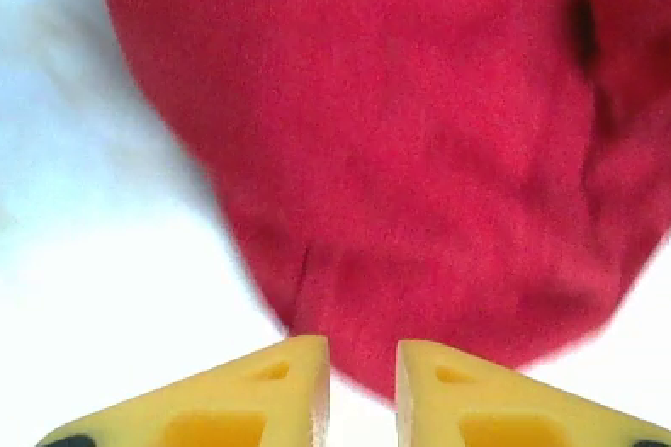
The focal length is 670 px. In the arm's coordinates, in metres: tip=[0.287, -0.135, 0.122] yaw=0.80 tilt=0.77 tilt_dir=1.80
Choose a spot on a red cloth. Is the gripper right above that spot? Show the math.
Red cloth: at (405, 53)
Spot straight below the gripper: (184, 306)
Error right in the picture: about 0.036 m
Error up in the picture: about 0.063 m
Picture right, in the arm's axes = (cos(yaw), sin(yaw)) = (cos(0.80), sin(0.80)) = (0.697, 0.717)
Picture up, in the arm's axes = (-sin(yaw), cos(yaw)) = (-0.717, 0.697)
Move = error right * picture right + error up * picture up = 0.036 * (0.697, 0.717) + 0.063 * (-0.717, 0.697) = (-0.020, 0.070) m
New position = tip + move = (0.287, -0.135) + (-0.020, 0.070) = (0.267, -0.065) m
Distance to move = sqrt((-0.020)^2 + 0.070^2) = 0.073 m
Lined up (within 0.02 m)? 0.073 >= 0.02, so no
